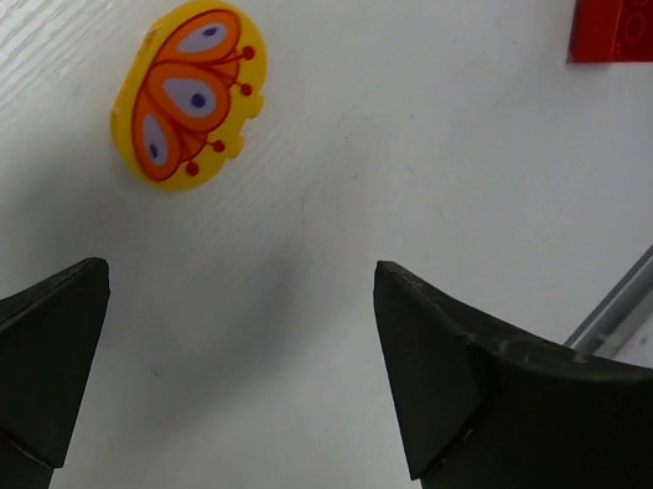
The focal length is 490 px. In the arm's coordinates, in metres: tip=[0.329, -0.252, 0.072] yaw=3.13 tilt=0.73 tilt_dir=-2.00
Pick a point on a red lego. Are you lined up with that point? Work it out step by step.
Red lego: pixel (618, 14)
Spot straight below the gripper: (196, 227)
Error right in the image ≈ 0.193 m
Error up in the image ≈ 0.091 m
Image right, in the arm's axes = (cos(yaw), sin(yaw)) = (cos(3.13), sin(3.13)) = (-1.000, 0.012)
Image up, in the arm's axes = (-sin(yaw), cos(yaw)) = (-0.012, -1.000)
Move = error right × image right + error up × image up = 0.193 × (-1.000, 0.012) + 0.091 × (-0.012, -1.000) = (-0.194, -0.089) m
Goal = tip + move = (0.329, -0.252) + (-0.194, -0.089) = (0.135, -0.341) m
Length of the move = √((-0.194)² + (-0.089)²) = 0.213 m
Lined up (within 0.02 m)? 0.213 ≥ 0.02, so no
